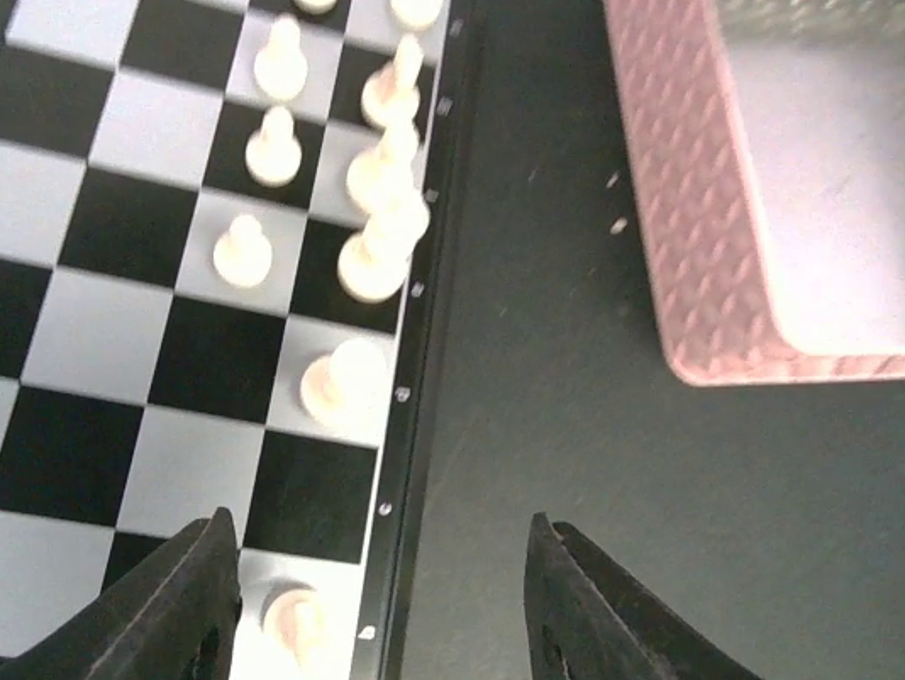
How far ahead along the tool axis is the black-and-silver checked chessboard at (60, 390) from the TCP, in centimetres?
7.2 centimetres

How far do I need to slide sideways to line up with the black-and-silver checked chessboard at (60, 390), in centimetres?
8.4 centimetres to the left

